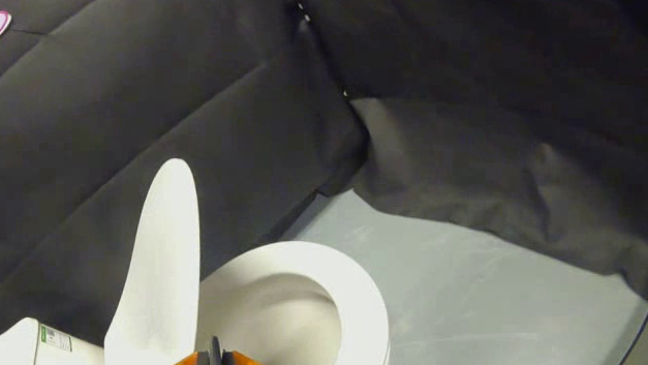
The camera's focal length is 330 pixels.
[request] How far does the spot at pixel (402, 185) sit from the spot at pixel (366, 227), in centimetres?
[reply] 21.8 centimetres.
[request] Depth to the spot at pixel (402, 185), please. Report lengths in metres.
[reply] 1.183 metres.
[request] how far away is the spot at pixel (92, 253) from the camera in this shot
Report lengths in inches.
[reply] 28.9 inches.
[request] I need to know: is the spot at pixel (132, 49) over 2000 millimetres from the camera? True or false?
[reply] False.
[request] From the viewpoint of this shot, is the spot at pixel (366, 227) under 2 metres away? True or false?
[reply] True.
